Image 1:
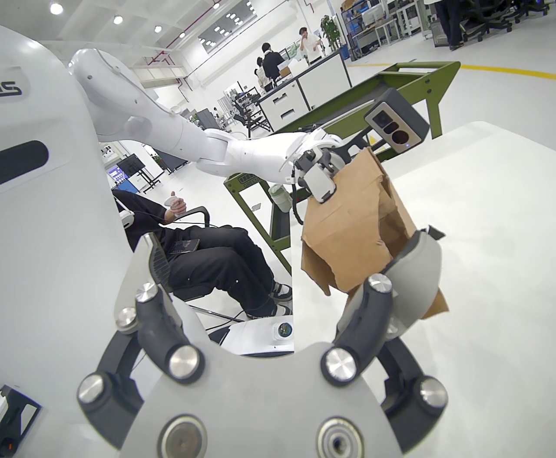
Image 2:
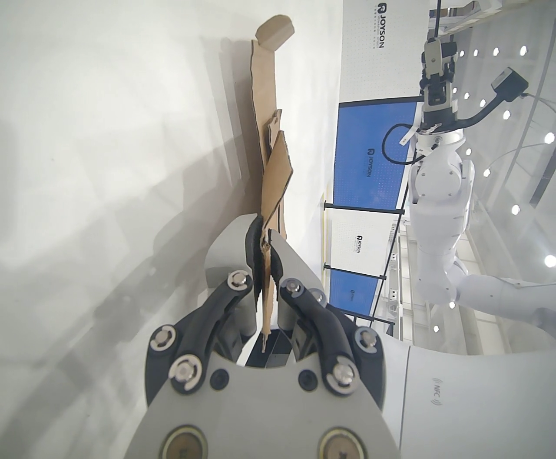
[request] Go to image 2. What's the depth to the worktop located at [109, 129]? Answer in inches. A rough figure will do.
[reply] 3 inches.
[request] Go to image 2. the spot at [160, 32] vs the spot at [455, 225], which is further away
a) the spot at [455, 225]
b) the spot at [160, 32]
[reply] a)
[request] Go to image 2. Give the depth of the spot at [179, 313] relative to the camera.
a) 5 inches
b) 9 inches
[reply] a)
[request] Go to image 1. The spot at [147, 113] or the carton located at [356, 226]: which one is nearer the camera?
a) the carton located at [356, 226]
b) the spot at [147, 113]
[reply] a)
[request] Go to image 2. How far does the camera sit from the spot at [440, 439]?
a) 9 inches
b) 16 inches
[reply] a)
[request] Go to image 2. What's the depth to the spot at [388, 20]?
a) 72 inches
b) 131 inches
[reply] a)
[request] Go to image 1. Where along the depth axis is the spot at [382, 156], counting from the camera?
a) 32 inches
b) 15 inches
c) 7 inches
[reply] a)
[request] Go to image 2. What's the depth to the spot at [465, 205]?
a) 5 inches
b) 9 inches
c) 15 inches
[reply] c)
